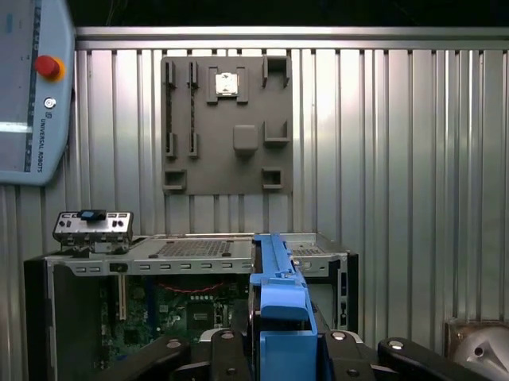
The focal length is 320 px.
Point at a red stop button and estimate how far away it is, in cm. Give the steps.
Pixel: (46, 65)
Endpoints: (41, 75), (53, 58)
Apparent size = √((53 - 41)² + (75 - 58)²) = 21 px
Actual size ≈ 2.9 cm
Depth = focal length · actual size / apparent size = 320 · 2.9 / 21 = 44.2 cm
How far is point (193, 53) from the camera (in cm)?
49.8
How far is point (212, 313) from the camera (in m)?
0.494
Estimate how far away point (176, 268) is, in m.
0.335
